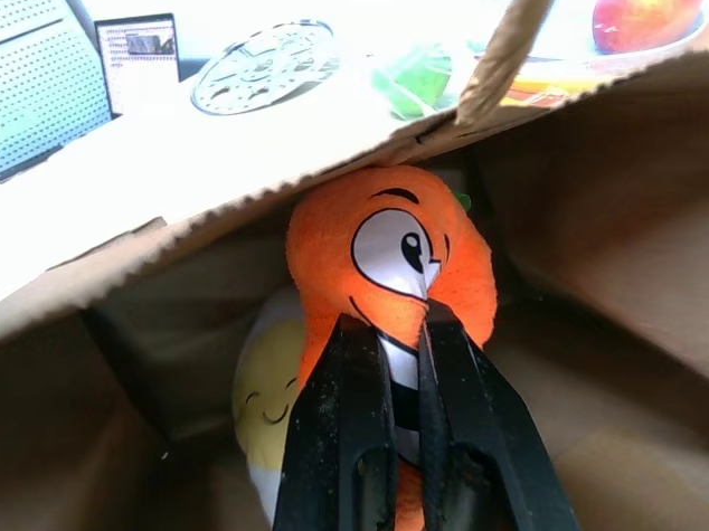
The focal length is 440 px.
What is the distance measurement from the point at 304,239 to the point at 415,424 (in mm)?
42

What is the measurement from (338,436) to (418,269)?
0.120 ft

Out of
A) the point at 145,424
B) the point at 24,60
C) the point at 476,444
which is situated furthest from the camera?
the point at 24,60

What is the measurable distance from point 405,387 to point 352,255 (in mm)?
26

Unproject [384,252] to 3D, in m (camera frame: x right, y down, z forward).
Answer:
(0.006, -0.003, 0.086)

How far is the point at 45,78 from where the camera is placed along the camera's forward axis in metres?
0.58

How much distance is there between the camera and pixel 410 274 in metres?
0.09

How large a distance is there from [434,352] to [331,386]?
0.059 ft

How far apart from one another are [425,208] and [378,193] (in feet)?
0.04

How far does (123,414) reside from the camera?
0.18 m

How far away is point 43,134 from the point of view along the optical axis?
0.58 m

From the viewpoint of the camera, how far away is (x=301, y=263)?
93 mm

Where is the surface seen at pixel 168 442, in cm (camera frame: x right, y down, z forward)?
(-8.0, 7.6, 18.6)

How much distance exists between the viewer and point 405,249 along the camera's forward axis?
3.43 inches

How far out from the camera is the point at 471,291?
0.10 m

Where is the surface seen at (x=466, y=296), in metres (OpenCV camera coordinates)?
(0.026, 0.007, 0.101)

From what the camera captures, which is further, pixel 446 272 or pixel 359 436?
pixel 446 272

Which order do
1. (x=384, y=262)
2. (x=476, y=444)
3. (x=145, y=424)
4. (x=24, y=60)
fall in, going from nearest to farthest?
1. (x=476, y=444)
2. (x=384, y=262)
3. (x=145, y=424)
4. (x=24, y=60)

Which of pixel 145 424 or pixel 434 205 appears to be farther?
pixel 145 424

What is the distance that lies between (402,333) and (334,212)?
0.03 m

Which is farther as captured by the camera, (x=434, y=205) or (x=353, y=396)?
(x=434, y=205)

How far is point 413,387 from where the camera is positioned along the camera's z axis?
78 mm

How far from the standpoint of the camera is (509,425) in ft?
0.21
